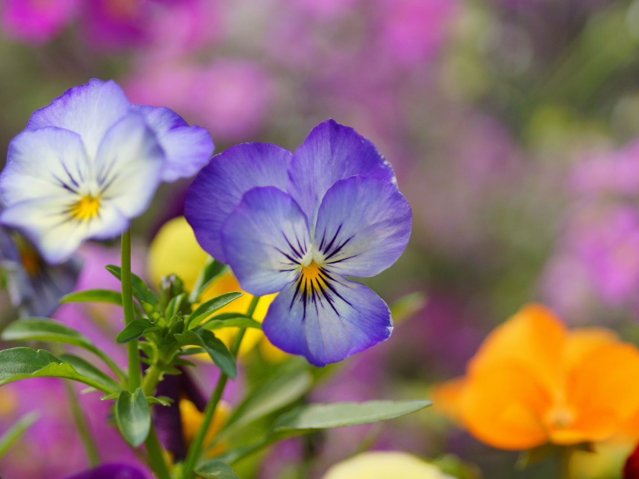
Input: The length of the green leaf seen at column 343, row 415 is what?
Output: 31 mm.
Input: Width of the white and purple pansy flower seen at column 305, row 235 please.
Output: 41 mm.
Input: How far into the scene is the green stem seen at column 129, row 314, counting from the camera?
Output: 170 mm.
